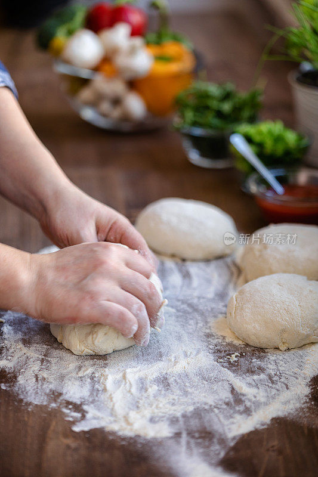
> How long is the small glass bowl at (207,147) from one end to the other, in centimetres?
8.3
> How long is the yellow bell pepper at (166,76) from one end to the other, in centimetres?
10.9
> width of the glass bowl of vegetables at (212,120), in centimetres?
12.2
> What's the actual width across the white mushroom at (83,49), in centimetres?
6.0
